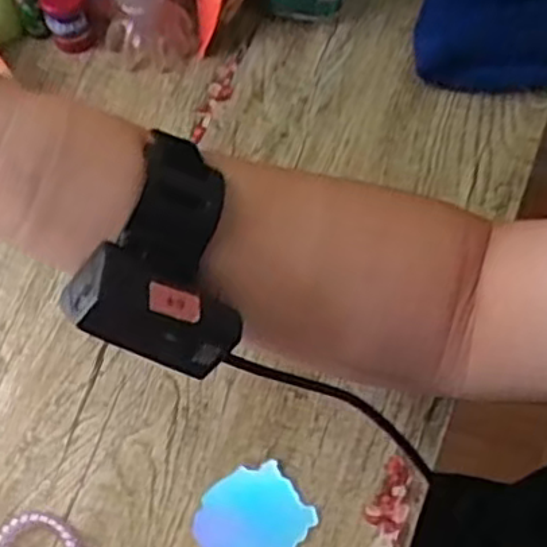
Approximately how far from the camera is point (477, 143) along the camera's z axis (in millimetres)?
520

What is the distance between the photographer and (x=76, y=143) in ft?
1.09

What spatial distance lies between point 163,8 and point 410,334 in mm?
280

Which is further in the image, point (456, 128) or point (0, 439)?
point (456, 128)

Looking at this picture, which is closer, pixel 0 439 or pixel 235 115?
pixel 0 439

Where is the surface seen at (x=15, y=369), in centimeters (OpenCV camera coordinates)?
(-14.9, 5.6, 46.3)

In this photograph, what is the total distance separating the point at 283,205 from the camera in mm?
365

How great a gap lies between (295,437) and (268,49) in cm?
26.1

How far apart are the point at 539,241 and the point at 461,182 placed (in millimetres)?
143

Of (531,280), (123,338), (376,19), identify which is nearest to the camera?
(123,338)

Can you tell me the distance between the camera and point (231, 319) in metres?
0.34

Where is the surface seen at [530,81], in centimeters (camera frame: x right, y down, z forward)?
(15.8, -11.7, 52.9)

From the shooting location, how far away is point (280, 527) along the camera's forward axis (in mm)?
421

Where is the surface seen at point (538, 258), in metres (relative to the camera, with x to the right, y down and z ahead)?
(0.115, -0.006, 0.366)

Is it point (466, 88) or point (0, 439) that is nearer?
point (0, 439)

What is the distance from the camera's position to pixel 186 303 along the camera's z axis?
1.054 ft

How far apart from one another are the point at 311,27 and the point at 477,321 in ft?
0.88

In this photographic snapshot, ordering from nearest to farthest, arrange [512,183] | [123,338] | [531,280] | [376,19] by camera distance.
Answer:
[123,338] < [531,280] < [512,183] < [376,19]

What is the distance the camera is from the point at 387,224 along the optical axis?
1.281ft

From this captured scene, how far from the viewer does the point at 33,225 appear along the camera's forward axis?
13.00 inches

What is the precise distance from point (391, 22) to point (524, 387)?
29.0 centimetres

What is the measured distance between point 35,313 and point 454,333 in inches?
9.60

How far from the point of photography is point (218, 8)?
52.5cm
